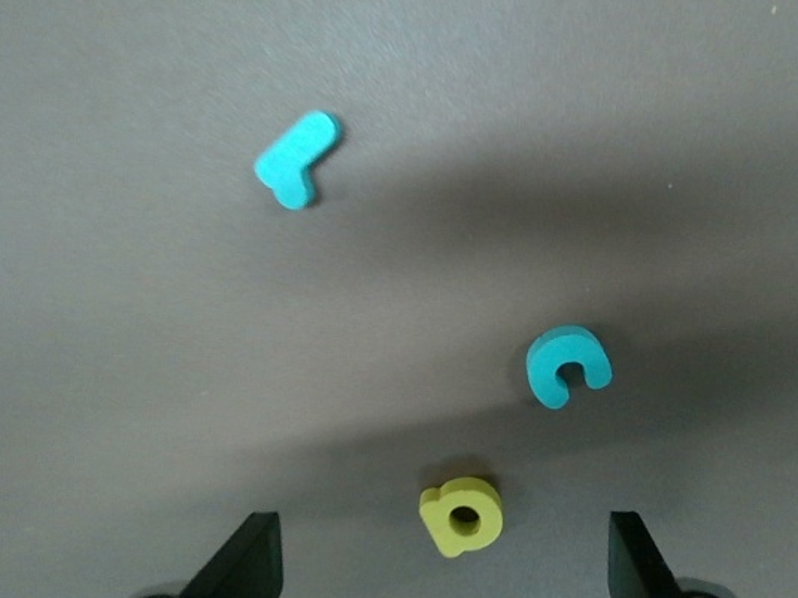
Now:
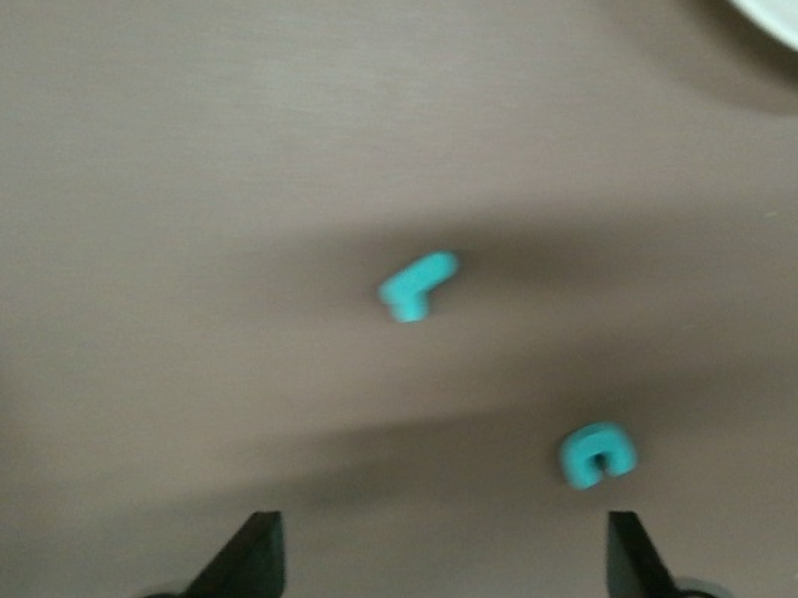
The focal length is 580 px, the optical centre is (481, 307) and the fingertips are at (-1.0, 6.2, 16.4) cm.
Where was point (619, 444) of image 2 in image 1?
[595, 348]
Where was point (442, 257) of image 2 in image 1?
[320, 115]
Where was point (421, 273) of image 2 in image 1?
[299, 139]
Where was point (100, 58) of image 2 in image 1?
out of view
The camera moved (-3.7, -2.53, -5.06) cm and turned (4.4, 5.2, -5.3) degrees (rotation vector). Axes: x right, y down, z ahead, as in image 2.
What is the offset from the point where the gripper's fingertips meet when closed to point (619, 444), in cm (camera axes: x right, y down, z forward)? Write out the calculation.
Match in image 1: (595, 348)
Lens distortion: small
Corrected for the turn = (595, 348) rotated by (-4.4, -5.2, 5.3) degrees = (536, 400)
Disparity in x = 536 − 619 = -83 px
Pixels from centre = 536 − 481 = 55 px
Depth = (focal length × move right − pixels from centre × move ahead) / disparity = (580 × (-3.7) − 55 × (-5.06)) / (-83) = (-2146 − (-278.3)) / (-83) = -1867.7 / (-83) = 22.5 cm
Right of the camera = (x − centre x) × depth / focal length = (619 − 481) × 22.5 / 580 = 5.4 cm
Down from the camera = (y − centre y) × depth / focal length = (444 − 307) × 22.5 / 580 = 5.3 cm
Offset = (right, down, depth) − fingertips = (5.4, 5.3, 22.5) − (-1.0, 6.2, 16.4) = (6.4, -0.9, 6.1) cm
Between the fingers? no
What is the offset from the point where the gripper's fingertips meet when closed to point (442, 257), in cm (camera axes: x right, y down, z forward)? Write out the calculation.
Match in image 1: (320, 115)
Lens distortion: small
Corrected for the turn = (320, 115) rotated by (-4.4, -5.2, 5.3) degrees = (283, 142)
Disparity in x = 283 − 442 = -159 px
Pixels from centre = 283 − 481 = -198 px
Depth = (focal length × move right − pixels from centre × move ahead) / disparity = (580 × (-3.7) − (-198) × (-5.06)) / (-159) = (-2146 − 1001.88) / (-159) = -3147.88 / (-159) = 19.8 cm
Right of the camera = (x − centre x) × depth / focal length = (442 − 481) × 19.8 / 580 = -1.3 cm
Down from the camera = (y − centre y) × depth / focal length = (257 − 307) × 19.8 / 580 = -1.7 cm
Offset = (right, down, depth) − fingertips = (-1.3, -1.7, 19.8) − (-1.0, 6.2, 16.4) = (-0.3, -7.9, 3.4) cm
Between the fingers? no
